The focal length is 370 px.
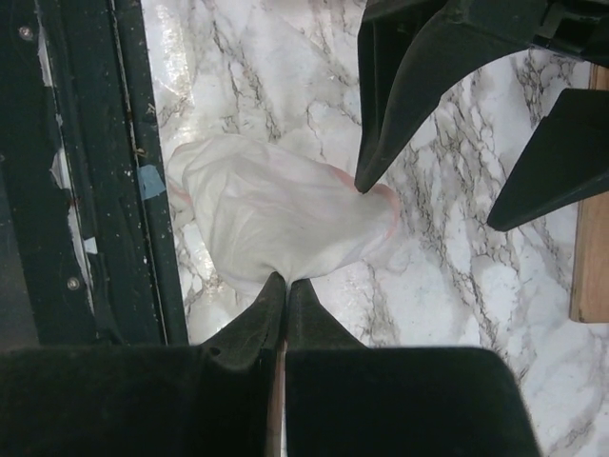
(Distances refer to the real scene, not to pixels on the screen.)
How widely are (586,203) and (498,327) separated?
0.157 m

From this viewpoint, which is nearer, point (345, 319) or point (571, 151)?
point (571, 151)

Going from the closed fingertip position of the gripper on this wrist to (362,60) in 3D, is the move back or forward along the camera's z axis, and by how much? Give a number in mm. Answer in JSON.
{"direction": "forward", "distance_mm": 22}

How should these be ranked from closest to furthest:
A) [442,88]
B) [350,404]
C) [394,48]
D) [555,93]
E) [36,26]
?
1. [350,404]
2. [442,88]
3. [394,48]
4. [36,26]
5. [555,93]

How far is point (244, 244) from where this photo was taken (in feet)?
0.535

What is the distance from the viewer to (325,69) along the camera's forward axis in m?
0.364

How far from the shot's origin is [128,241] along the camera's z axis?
0.376 metres

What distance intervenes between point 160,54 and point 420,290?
0.350m

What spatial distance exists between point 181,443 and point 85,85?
1.359ft

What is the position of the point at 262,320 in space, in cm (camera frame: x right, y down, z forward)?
(-1.1, 2.3, 9.4)

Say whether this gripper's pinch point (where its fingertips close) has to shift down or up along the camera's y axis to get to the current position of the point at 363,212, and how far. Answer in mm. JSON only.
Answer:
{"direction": "up", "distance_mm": 28}

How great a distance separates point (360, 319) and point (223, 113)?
25.1 cm

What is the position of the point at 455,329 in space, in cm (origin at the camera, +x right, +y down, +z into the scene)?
(15.9, 10.7, 40.0)

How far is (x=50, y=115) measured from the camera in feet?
1.161

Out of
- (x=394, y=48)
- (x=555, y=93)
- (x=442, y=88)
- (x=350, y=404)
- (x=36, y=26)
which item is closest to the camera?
(x=350, y=404)

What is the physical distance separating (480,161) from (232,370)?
0.395 m

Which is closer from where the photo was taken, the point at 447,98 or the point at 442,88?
the point at 442,88

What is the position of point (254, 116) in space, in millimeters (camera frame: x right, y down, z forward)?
(-52, -112, 366)

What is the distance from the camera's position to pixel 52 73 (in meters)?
0.352

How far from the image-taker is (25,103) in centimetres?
35.2

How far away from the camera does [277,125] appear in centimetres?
36.8

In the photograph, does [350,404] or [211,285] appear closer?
[350,404]

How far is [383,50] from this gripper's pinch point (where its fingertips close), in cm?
10.3

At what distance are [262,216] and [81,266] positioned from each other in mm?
293

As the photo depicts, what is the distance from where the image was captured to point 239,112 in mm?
365

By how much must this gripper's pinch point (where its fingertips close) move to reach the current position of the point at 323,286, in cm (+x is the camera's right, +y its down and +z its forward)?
(2.3, 3.8, 23.9)

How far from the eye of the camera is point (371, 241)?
0.156 metres
